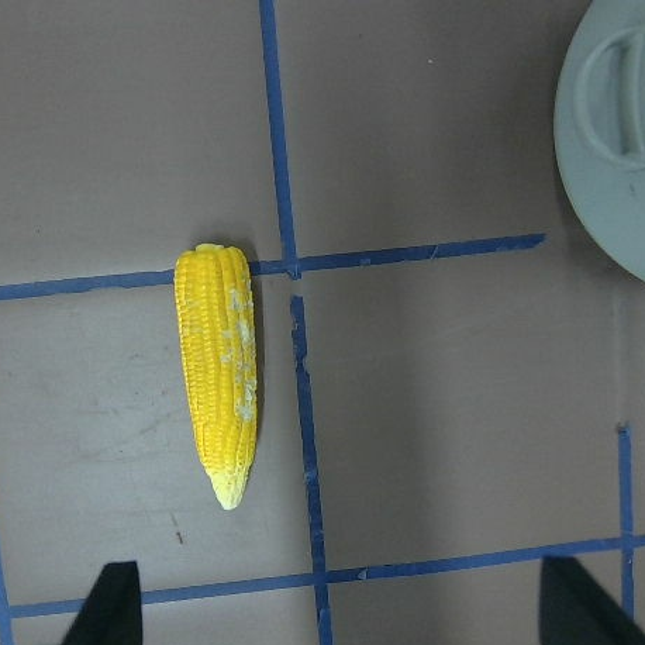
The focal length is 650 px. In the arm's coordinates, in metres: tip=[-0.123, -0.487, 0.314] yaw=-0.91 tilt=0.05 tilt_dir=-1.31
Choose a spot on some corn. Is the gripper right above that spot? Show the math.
Corn: at (213, 287)
Spot straight below the gripper: (281, 363)
Gap right in the picture ≈ -0.046 m
Gap up in the picture ≈ 0.058 m
Picture right, in the arm's axes = (cos(yaw), sin(yaw)) = (cos(-0.91), sin(-0.91)) = (0.614, -0.790)
Picture up, in the arm's axes = (-sin(yaw), cos(yaw)) = (0.790, 0.614)
Move = gap right × picture right + gap up × picture up = -0.046 × (0.614, -0.790) + 0.058 × (0.790, 0.614) = (0.018, 0.072) m
New position = tip + move = (-0.123, -0.487) + (0.018, 0.072) = (-0.105, -0.415) m
Length of the move = √(0.018² + 0.072²) = 0.074 m
Lined up (within 0.02 m)? 0.074 ≥ 0.02, so no
